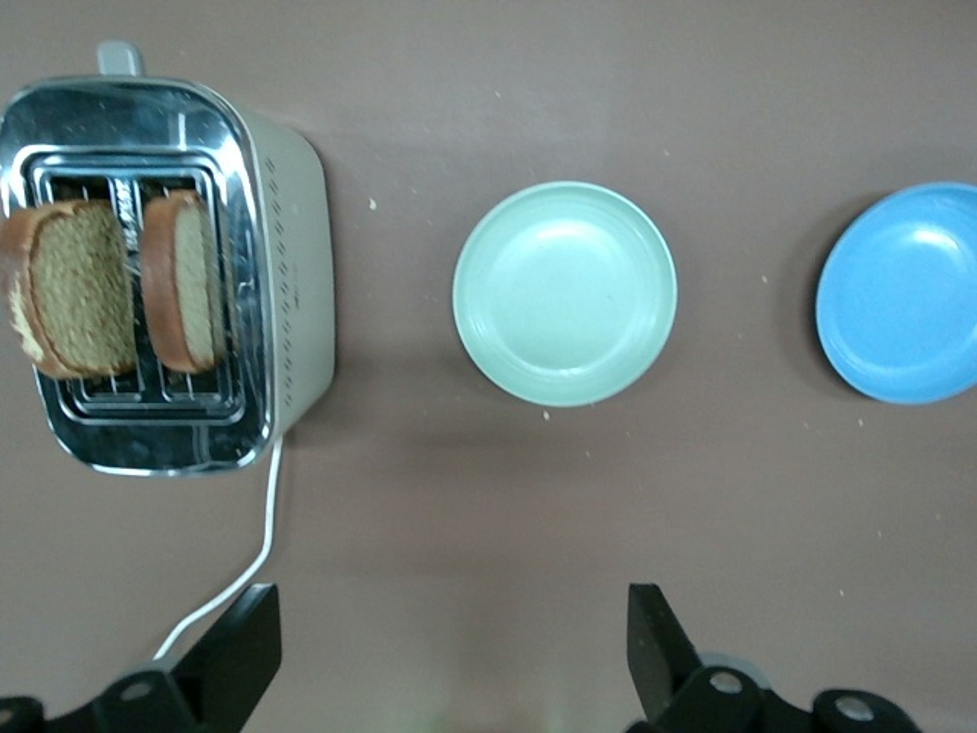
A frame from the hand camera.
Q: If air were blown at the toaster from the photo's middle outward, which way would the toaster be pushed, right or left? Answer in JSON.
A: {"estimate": "left"}
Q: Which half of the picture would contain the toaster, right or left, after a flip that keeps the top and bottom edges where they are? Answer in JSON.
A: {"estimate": "right"}
